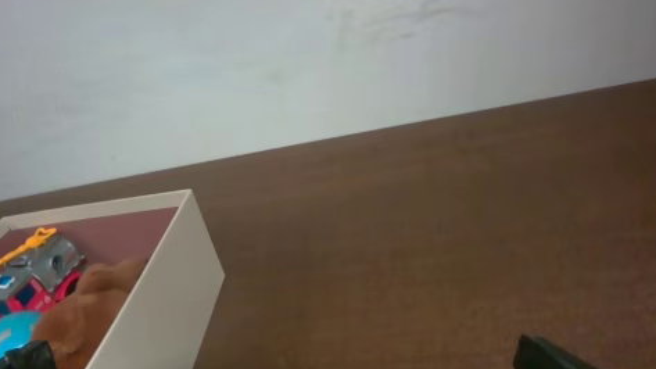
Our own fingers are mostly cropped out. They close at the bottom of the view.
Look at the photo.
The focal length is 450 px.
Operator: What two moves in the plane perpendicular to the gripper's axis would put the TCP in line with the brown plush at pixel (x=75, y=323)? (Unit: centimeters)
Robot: To line the gripper up with the brown plush at pixel (x=75, y=323) in its own frame, it should move 12.3 centimeters to the left and 11.3 centimeters down.
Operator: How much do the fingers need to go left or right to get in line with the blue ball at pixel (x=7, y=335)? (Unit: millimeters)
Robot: Approximately 181 millimeters to the left.
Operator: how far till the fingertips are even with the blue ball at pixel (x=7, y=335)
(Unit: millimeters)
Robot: The blue ball at pixel (x=7, y=335) is 164 millimeters ahead.
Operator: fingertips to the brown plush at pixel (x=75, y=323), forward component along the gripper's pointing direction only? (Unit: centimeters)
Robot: 14.7 centimeters or so.
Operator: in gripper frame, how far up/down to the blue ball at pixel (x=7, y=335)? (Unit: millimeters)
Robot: For the arm to point straight at the blue ball at pixel (x=7, y=335), its up/down shift in the end effector's frame is 138 millimeters down.
